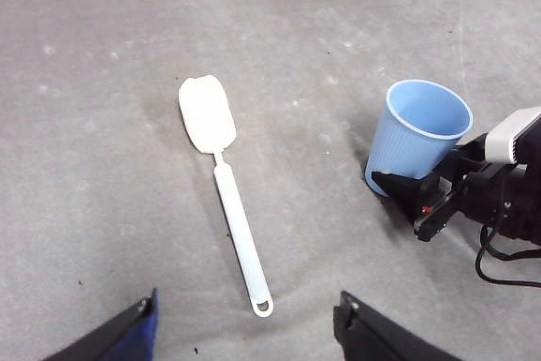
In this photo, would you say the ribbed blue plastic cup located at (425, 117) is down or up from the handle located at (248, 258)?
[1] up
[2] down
1

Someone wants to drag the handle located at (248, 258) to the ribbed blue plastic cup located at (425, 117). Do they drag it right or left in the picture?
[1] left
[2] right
2

